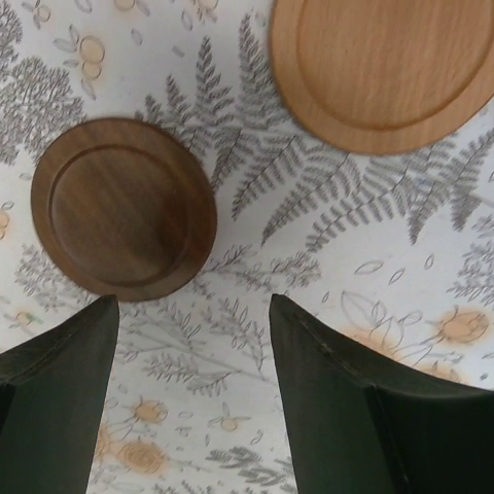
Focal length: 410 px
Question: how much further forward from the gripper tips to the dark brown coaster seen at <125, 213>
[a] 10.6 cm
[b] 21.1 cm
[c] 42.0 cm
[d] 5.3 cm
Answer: [d]

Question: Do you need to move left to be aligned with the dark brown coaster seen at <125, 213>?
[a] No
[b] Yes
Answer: [b]

